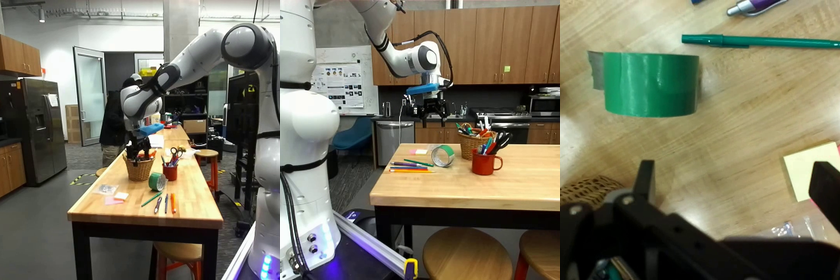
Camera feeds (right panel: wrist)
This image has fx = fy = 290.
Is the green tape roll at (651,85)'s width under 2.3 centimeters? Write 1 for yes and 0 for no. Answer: 0
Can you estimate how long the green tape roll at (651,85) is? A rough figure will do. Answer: 10 centimeters
